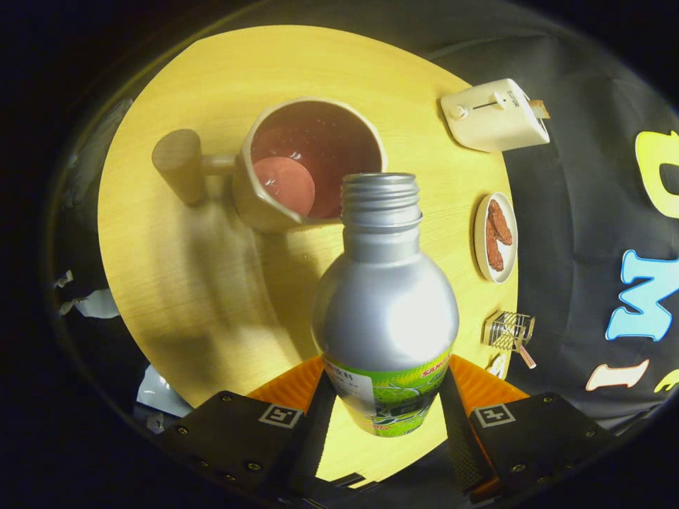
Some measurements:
- what depth is the toaster @ (496, 117) at
(A) 104cm
(B) 51cm
(C) 212cm
(D) 25cm
- D
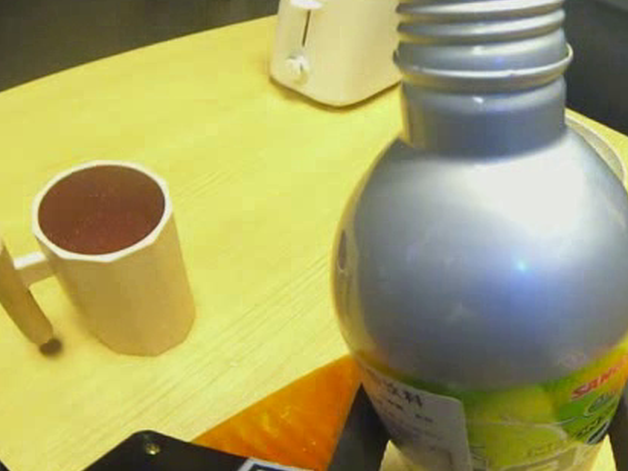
- what depth is the silver metal bottle @ (491, 258) at
(A) 7cm
(B) 4cm
(C) 30cm
(D) 15cm
- A
